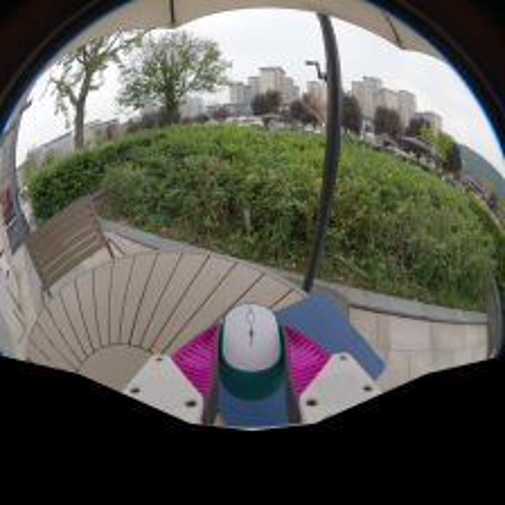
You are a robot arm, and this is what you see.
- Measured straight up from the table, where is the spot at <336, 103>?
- 39.2 cm.
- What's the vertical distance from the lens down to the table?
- 29.0 cm.
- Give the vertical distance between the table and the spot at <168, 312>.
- 0.0 cm.
